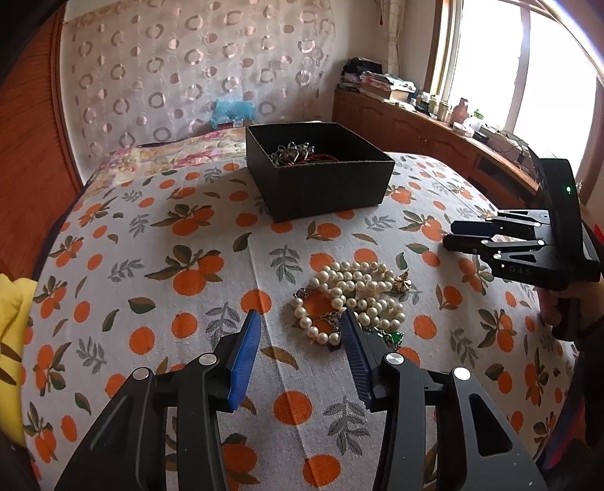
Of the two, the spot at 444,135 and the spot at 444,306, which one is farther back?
It would be the spot at 444,135.
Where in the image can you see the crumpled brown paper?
There isn't a crumpled brown paper in this view.
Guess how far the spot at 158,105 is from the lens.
I'd say 1.313m.
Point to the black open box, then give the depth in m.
321,178, 0.192m
